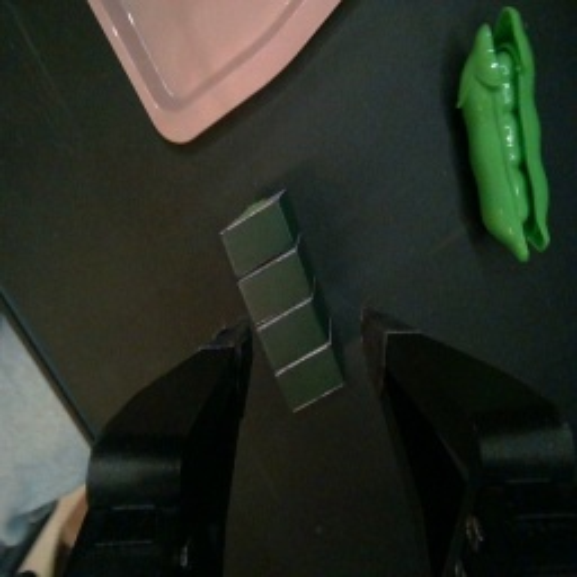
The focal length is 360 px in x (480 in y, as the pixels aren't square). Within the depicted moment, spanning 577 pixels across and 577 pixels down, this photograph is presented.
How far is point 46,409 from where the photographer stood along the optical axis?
284 millimetres

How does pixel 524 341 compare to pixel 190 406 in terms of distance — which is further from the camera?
pixel 524 341

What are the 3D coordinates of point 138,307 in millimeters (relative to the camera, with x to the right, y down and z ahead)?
(-111, 11, 258)

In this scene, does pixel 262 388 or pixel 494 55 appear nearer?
pixel 494 55

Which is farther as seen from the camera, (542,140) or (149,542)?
(542,140)

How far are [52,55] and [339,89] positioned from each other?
190 millimetres

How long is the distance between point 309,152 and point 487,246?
4.78 inches

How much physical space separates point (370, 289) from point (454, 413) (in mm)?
156

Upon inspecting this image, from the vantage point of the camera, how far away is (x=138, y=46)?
22.4cm

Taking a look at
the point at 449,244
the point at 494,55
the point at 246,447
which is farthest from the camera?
the point at 246,447

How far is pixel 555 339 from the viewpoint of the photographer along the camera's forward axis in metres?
0.228

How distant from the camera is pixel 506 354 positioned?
0.766 ft

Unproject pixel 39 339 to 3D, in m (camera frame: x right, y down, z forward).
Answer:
(-0.196, 0.031, 0.273)

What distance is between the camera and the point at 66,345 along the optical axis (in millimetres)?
271

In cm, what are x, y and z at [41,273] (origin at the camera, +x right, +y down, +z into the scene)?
(-18.6, -0.7, 26.3)

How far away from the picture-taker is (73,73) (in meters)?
0.233

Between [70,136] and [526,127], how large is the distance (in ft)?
0.923

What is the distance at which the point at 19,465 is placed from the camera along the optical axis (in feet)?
0.972

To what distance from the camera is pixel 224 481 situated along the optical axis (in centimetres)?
10.9

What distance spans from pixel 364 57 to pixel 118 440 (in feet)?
0.670

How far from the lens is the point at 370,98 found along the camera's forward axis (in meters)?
0.215

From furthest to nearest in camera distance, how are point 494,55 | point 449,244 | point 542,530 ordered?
1. point 449,244
2. point 494,55
3. point 542,530

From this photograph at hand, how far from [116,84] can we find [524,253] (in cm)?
26.2
